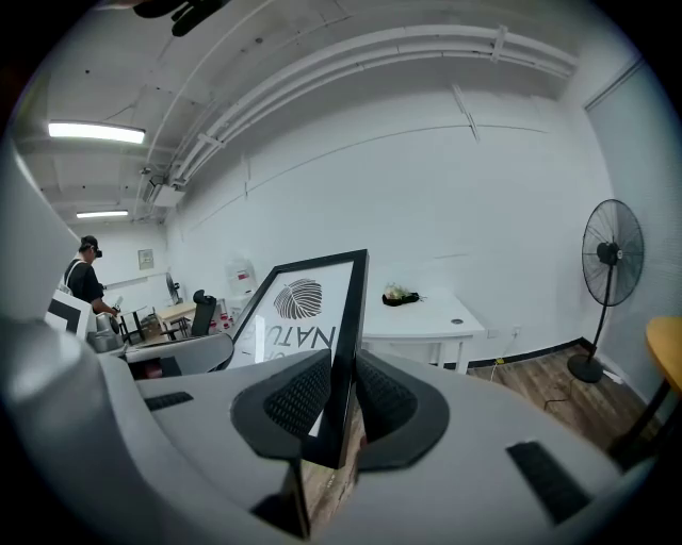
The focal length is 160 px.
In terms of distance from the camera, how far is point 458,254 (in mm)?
1120

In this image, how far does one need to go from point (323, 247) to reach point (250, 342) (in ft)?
4.671

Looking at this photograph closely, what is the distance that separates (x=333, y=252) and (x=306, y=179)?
80.7cm

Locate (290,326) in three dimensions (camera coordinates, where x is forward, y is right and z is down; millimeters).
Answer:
(142, -49, 52)

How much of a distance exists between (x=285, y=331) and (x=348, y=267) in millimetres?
87

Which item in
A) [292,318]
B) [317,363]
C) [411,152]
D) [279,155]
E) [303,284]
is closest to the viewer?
[317,363]

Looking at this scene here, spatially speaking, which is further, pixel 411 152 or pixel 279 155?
pixel 279 155

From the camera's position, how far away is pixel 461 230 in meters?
1.083

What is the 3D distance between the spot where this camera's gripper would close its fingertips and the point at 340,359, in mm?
17

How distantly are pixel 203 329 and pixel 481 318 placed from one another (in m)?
2.864

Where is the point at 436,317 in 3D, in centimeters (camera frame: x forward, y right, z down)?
(86.3, 55.8, 27.9)

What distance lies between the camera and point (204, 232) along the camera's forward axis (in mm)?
2351

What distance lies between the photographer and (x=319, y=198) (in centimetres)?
147.0

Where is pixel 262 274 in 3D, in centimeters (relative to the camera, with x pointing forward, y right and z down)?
(188.9, -99.5, 4.0)

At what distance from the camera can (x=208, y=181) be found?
214.7cm

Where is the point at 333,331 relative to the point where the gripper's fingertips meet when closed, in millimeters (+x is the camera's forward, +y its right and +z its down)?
(23, -1, -2)

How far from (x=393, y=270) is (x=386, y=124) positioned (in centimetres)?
134.3

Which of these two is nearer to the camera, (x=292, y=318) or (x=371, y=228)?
(x=292, y=318)

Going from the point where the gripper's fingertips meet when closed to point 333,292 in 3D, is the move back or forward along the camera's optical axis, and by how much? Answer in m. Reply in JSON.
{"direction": "forward", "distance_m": 0.043}

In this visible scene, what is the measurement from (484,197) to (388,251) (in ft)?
3.023

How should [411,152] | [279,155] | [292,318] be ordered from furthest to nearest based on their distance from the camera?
[279,155] → [411,152] → [292,318]

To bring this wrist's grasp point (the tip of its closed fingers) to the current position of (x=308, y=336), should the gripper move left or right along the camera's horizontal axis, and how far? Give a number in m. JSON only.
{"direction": "left", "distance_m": 0.022}

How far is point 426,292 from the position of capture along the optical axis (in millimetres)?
1254

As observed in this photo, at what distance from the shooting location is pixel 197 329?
151.4 cm

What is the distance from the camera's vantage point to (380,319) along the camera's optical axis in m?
0.981

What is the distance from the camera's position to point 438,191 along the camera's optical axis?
1.097m

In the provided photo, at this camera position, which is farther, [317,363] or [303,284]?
[303,284]
